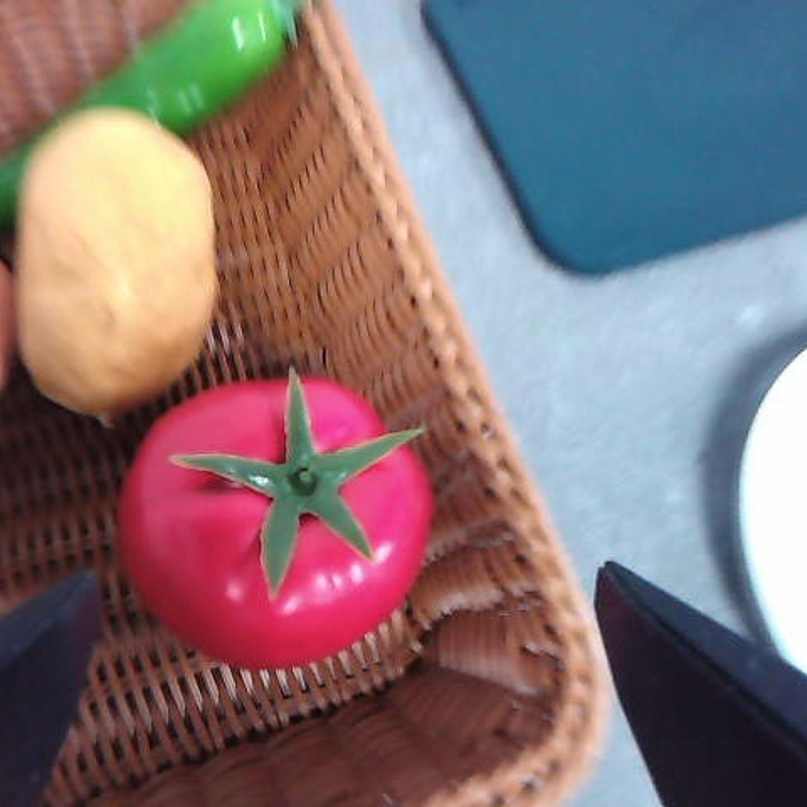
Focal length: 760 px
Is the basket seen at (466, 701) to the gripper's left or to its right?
Confirmed: right.
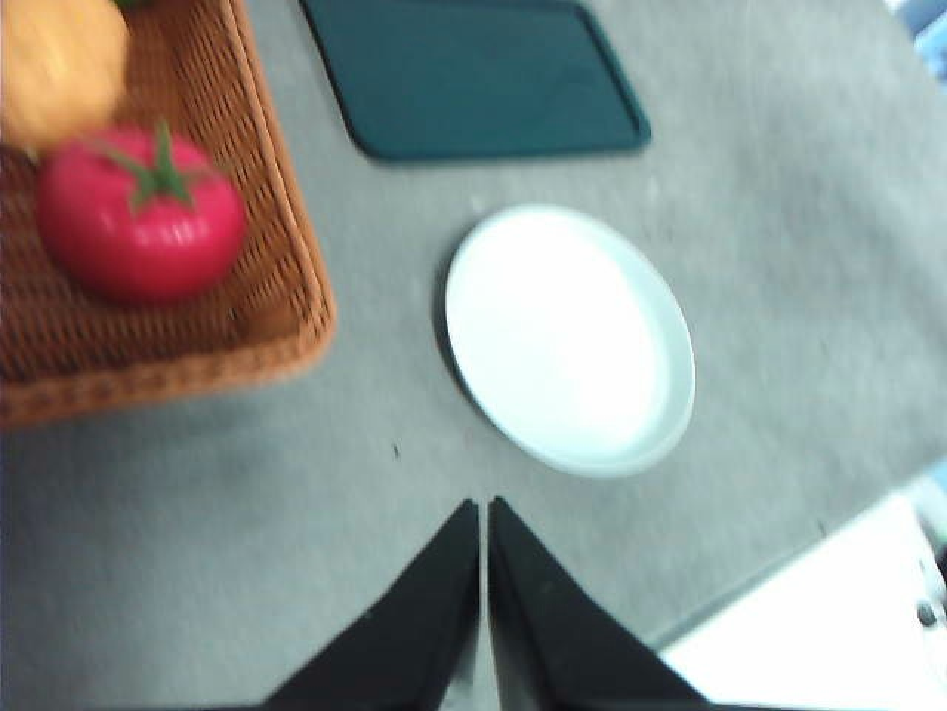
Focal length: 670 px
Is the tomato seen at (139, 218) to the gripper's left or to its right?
Confirmed: left.
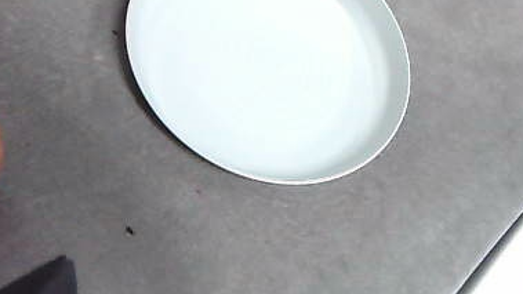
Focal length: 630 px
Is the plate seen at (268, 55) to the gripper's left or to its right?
Confirmed: left.
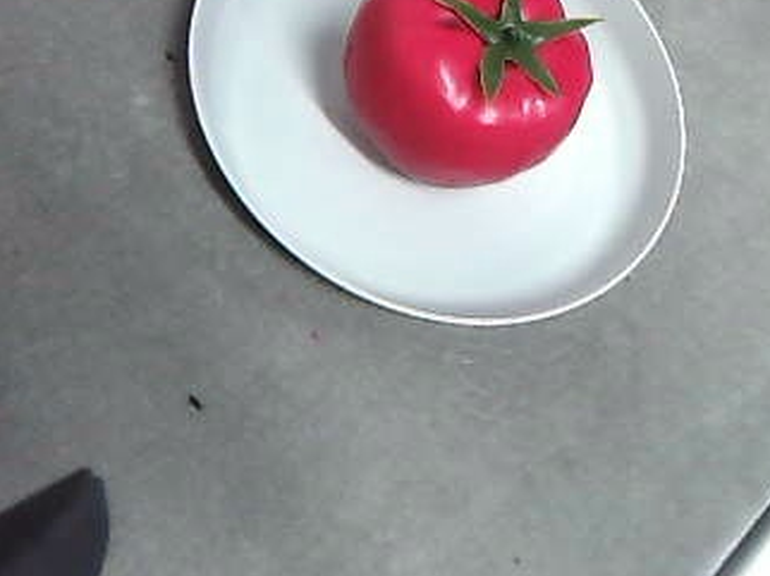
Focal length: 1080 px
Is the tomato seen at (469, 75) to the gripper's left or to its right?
Confirmed: left.
